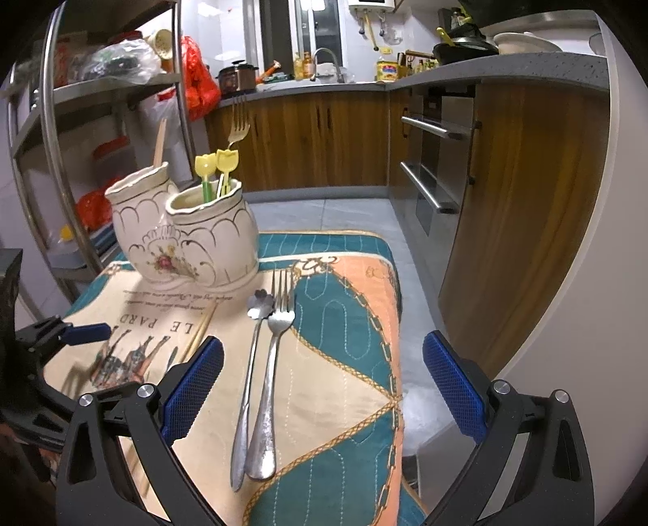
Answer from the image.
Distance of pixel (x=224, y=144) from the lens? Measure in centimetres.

~144.3 centimetres

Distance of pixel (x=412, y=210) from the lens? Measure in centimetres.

~103.8 centimetres

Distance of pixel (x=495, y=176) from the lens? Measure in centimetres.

~37.0 centimetres

